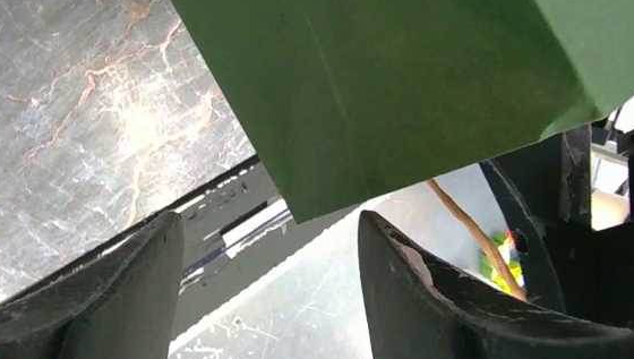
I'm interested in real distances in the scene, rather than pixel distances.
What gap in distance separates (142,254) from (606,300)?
0.565 feet

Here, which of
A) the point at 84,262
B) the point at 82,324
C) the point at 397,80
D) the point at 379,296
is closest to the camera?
the point at 82,324

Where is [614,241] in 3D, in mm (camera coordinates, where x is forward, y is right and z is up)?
(196, 112, -23)

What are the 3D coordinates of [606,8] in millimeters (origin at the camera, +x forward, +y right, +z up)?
(86, 49, 29)

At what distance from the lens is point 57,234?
29.9 cm

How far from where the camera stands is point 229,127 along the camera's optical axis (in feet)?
1.18

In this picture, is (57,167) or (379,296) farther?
(57,167)

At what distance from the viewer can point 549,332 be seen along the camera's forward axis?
64 mm

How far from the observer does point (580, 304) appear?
0.19m

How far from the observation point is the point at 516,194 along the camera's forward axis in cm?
19.9

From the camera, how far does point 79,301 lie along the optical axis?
3.07 inches

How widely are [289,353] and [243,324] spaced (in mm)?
97

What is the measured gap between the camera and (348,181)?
0.13m

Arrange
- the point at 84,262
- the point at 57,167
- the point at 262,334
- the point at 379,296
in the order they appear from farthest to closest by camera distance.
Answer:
the point at 262,334 → the point at 84,262 → the point at 57,167 → the point at 379,296

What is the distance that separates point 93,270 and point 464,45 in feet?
0.27

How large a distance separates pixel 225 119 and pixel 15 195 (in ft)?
0.48

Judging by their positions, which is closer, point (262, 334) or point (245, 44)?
point (245, 44)

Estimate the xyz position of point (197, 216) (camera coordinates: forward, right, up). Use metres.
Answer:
(0.371, -0.092, -0.028)

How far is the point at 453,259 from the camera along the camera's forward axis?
722mm

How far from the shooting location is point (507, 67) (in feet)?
0.29

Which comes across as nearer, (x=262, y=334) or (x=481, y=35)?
(x=481, y=35)

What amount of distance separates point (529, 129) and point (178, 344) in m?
0.39
